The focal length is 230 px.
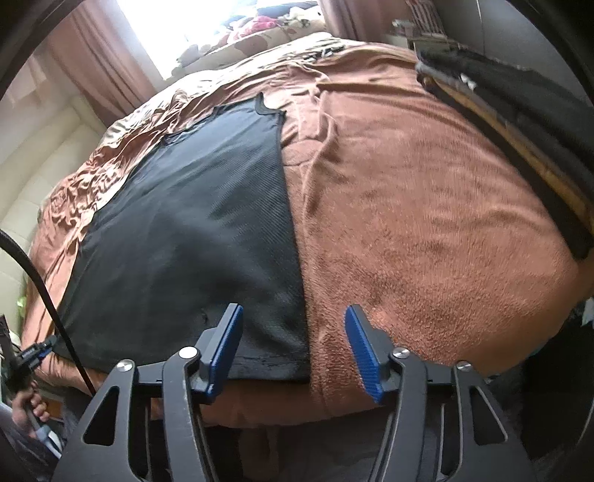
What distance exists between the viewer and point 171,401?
5.0 centimetres

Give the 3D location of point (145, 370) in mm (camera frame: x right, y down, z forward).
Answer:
(-55, 42, 64)

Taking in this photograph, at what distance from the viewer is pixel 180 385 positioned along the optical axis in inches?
2.23

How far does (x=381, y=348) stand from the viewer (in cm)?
7.7

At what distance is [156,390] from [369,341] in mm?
80

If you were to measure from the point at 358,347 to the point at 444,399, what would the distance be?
43mm

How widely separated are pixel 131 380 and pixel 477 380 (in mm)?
116

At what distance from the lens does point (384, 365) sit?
0.223 ft

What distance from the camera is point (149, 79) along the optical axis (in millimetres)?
878

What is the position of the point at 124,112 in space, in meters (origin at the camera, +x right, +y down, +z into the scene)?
(-1.140, -0.940, 1.017)

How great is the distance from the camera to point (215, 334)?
87mm

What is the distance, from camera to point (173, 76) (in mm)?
916

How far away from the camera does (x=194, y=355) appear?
7.1 centimetres

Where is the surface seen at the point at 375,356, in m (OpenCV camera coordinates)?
(0.028, 0.035, 0.073)

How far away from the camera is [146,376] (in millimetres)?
61

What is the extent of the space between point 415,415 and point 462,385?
2.3 cm
